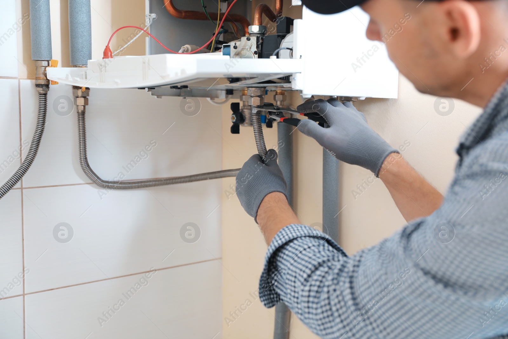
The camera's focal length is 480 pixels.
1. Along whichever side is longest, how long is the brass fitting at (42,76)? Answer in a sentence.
I'd guess 0.074 meters.
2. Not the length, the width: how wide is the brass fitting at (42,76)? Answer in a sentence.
I'd estimate 0.028 meters.
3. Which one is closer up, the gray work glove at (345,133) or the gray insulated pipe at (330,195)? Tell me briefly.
The gray work glove, by the look of it.
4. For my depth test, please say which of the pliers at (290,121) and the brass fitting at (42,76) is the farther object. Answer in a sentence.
The farther one is the brass fitting.
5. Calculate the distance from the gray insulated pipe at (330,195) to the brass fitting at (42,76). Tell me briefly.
About 0.726 meters, straight-line.
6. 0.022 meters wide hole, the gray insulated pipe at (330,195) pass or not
No
